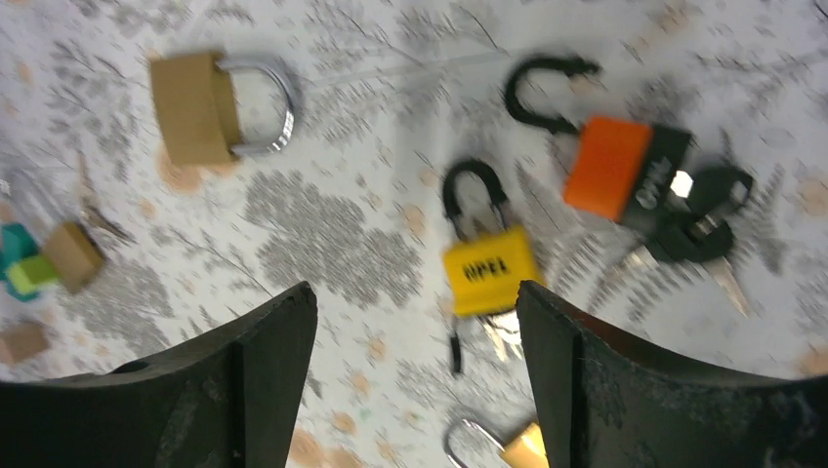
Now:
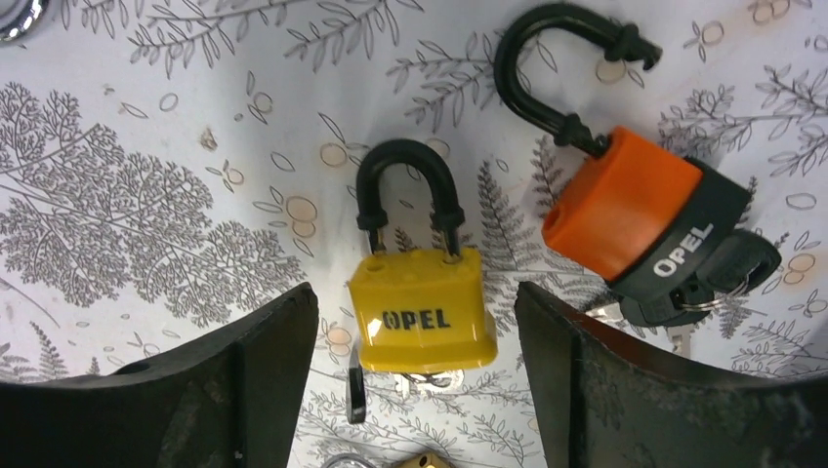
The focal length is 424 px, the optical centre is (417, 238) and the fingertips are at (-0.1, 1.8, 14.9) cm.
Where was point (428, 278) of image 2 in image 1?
[490, 241]
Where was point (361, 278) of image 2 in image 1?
[449, 253]
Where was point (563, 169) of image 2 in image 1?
[570, 153]
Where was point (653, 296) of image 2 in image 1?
[664, 233]
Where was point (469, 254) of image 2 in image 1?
[517, 223]
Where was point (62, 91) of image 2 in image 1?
[294, 169]
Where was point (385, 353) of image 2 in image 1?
[467, 299]
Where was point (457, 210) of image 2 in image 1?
[500, 192]
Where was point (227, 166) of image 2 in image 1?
[371, 194]
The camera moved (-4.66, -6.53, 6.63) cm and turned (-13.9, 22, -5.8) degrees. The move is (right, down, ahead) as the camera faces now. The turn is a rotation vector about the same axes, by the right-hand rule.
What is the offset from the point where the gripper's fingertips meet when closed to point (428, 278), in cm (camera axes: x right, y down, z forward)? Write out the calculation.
Match in image 1: (490, 241)
Lens distortion: small
Corrected for the turn = (490, 241) rotated by (13.9, -22, 5.8) degrees = (329, 134)
Shift in y = 134 - 278 = -144 px
Pixels from centre = 134 - 238 = -104 px
Depth = (focal length * move down - pixels from centre * move ahead) / shift = (424 * (-6.53) - (-104) * 6.63) / (-144) = (-2768.72 - (-689.52)) / (-144) = -2079.2 / (-144) = 14.4 cm
Right of the camera = (x - centre x) * depth / focal length = (428 - 417) * 14.4 / 424 = 0.4 cm
Down from the camera = (y - centre y) * depth / focal length = (278 - 238) * 14.4 / 424 = 1.4 cm
From the fingertips = (right, down, depth) - fingertips = (0.4, 1.4, 14.4) - (-0.1, 1.8, 14.9) = (0.5, -0.4, -0.5) cm
Would closing now pinch that exact spot? yes
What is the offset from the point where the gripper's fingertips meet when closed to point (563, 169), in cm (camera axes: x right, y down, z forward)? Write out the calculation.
Match in image 1: (570, 153)
Lens distortion: small
Corrected for the turn = (570, 153) rotated by (13.9, -22, 5.8) degrees = (418, 55)
Shift in x = 418 - 563 = -145 px
Pixels from centre = 418 - 417 = 1 px
Depth = (focal length * move right - pixels from centre * move ahead) / shift = (424 * (-4.66) - 1 * 6.63) / (-145) = (-1975.84 - 6.63) / (-145) = -1982.47 / (-145) = 13.7 cm
Right of the camera = (x - centre x) * depth / focal length = (563 - 417) * 13.7 / 424 = 4.7 cm
Down from the camera = (y - centre y) * depth / focal length = (169 - 238) * 13.7 / 424 = -2.2 cm
From the fingertips = (right, down, depth) - fingertips = (4.7, -2.2, 13.7) - (-0.1, 1.8, 14.9) = (4.8, -4.0, -1.2) cm
Would closing now pinch that exact spot? no
